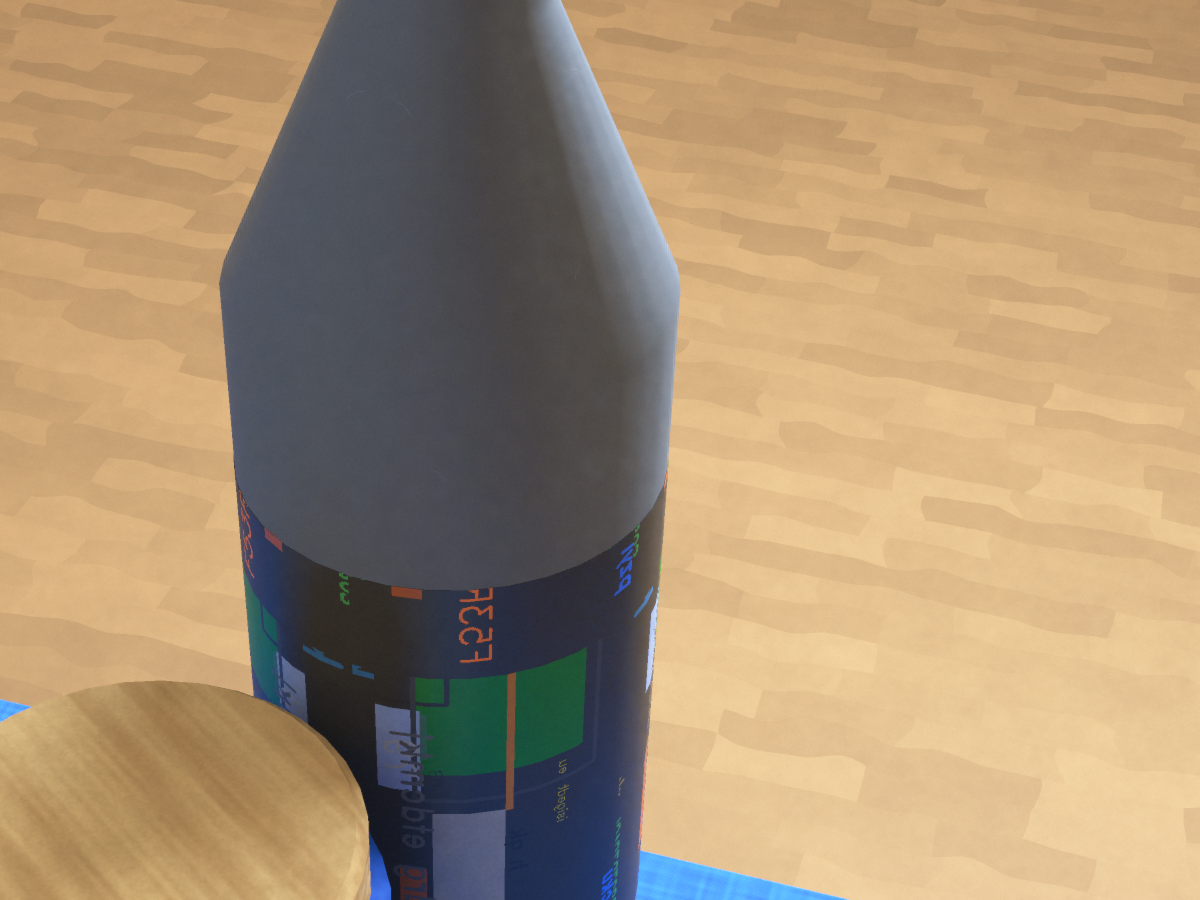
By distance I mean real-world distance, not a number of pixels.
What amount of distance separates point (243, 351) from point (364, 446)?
26 millimetres

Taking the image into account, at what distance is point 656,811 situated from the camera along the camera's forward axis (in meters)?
1.564

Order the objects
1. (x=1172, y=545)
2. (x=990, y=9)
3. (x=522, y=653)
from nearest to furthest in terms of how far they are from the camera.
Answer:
(x=522, y=653) < (x=1172, y=545) < (x=990, y=9)

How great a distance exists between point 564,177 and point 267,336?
53 millimetres

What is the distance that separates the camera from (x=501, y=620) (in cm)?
34.4

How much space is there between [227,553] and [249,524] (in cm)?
145.0

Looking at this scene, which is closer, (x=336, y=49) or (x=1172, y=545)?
(x=336, y=49)

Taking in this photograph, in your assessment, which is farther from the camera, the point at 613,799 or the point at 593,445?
the point at 613,799

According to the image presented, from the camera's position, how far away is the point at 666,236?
2219 millimetres

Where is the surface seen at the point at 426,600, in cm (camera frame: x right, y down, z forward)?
(-2.8, 2.4, 34.0)

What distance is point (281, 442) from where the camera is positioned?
33.3 centimetres

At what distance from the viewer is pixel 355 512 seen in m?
0.332

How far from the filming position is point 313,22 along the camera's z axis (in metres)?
2.591

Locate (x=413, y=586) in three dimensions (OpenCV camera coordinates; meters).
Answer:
(-0.030, 0.022, 0.338)

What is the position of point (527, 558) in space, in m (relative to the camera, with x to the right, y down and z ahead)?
(-0.012, 0.018, 0.338)

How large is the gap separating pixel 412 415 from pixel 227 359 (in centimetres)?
4.2

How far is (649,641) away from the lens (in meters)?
0.381

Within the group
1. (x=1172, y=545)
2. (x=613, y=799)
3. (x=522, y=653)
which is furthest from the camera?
(x=1172, y=545)

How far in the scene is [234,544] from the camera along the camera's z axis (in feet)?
5.874

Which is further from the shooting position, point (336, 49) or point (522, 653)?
point (522, 653)

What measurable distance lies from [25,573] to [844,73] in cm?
123.8

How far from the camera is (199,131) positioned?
2.361 meters
